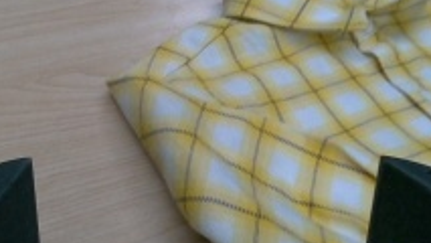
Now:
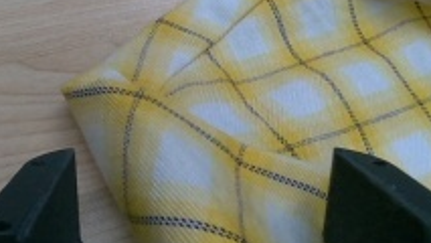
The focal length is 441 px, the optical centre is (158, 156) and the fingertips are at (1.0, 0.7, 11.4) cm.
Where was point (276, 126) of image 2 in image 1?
[222, 100]
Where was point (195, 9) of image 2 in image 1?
[180, 40]
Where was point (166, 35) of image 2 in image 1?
[163, 55]
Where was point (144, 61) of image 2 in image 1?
[150, 69]
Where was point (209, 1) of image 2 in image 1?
[188, 36]
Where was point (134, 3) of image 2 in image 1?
[144, 38]
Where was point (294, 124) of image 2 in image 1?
[233, 99]
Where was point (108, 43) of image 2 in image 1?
[128, 61]
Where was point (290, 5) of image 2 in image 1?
[236, 37]
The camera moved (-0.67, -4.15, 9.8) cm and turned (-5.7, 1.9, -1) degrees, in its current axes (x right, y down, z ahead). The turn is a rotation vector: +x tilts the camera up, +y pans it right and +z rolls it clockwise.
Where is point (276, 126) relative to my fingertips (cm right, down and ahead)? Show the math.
In image 1: (222, 100)
Lens distortion: small
Corrected for the turn = (222, 100) rotated by (5.7, -1.9, 1) degrees = (209, 56)
Disparity in y = 56 - 126 = -70 px
Pixels from centre = 56 - 156 = -100 px
Depth = (focal length * move down - pixels from centre * move ahead) / disparity = (441 * (-4.15) - (-100) * 9.8) / (-70) = (-1830.15 - (-980)) / (-70) = -850.15 / (-70) = 12.1 cm
Right of the camera = (x - centre x) * depth / focal length = (276 - 158) * 12.1 / 441 = 3.2 cm
Down from the camera = (y - centre y) * depth / focal length = (126 - 156) * 12.1 / 441 = -0.8 cm
Offset = (right, down, depth) - fingertips = (3.2, -0.8, 12.1) - (1.0, 0.7, 11.4) = (2.2, -1.5, 0.7) cm
Would closing now pinch that exact spot? maybe
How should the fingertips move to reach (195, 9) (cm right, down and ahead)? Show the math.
In image 1: (180, 40)
Lens distortion: small
Corrected for the turn = (180, 40) rotated by (5.7, -1.9, 1) degrees = (168, -8)
Disparity in x = 168 - 195 = -27 px
Pixels from centre = 168 - 158 = 10 px
Depth = (focal length * move right - pixels from centre * move ahead) / disparity = (441 * (-0.67) - 10 * 9.8) / (-27) = (-295.47 - 98) / (-27) = -393.47 / (-27) = 14.6 cm
Right of the camera = (x - centre x) * depth / focal length = (195 - 158) * 14.6 / 441 = 1.2 cm
Down from the camera = (y - centre y) * depth / focal length = (9 - 156) * 14.6 / 441 = -4.9 cm
Offset = (right, down, depth) - fingertips = (1.2, -4.9, 14.6) - (1.0, 0.7, 11.4) = (0.2, -5.6, 3.2) cm
Would closing now pinch that exact spot? no
